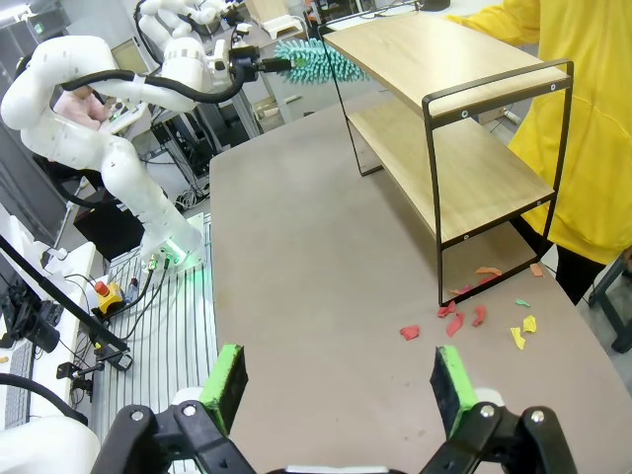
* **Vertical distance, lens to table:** 20 inches.
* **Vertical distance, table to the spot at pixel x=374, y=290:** 0 inches.
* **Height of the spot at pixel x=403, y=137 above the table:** 6 inches.
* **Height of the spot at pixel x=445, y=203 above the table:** 6 inches.
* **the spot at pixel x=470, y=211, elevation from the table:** 6 inches.
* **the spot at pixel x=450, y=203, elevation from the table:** 6 inches.
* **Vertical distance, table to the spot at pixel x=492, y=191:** 6 inches.
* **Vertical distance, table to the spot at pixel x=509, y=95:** 13 inches.
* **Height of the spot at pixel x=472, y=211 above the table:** 6 inches.
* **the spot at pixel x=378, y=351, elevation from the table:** 0 inches.
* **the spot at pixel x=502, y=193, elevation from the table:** 6 inches.
